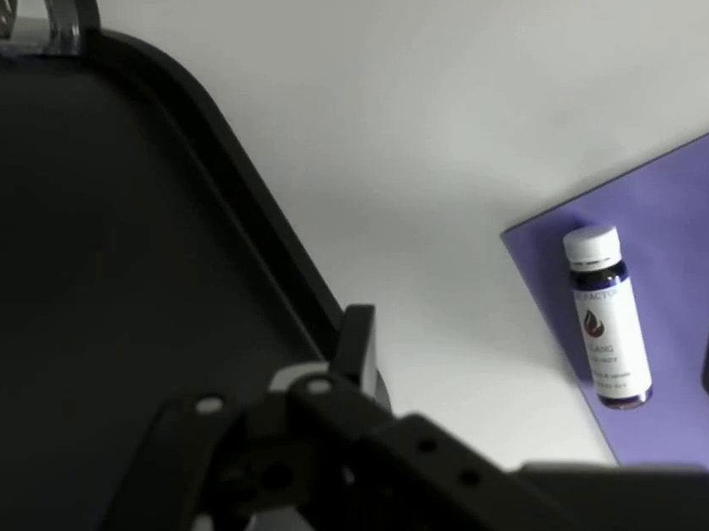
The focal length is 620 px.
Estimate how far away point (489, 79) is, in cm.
25.6
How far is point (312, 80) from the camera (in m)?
0.270
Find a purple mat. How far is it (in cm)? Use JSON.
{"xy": [695, 208], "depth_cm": 25.4}
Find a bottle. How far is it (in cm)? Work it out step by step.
Pixel: (611, 324)
Edge pixels: (588, 227), (627, 408)
Apparent size = √((627 − 588)² + (408 − 227)²) = 185 px
Physical size ≈ 7.9 cm
Depth = focal length × physical size ÷ apparent size = 620 × 7.9 ÷ 185 = 26.5 cm
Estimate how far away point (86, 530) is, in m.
0.168
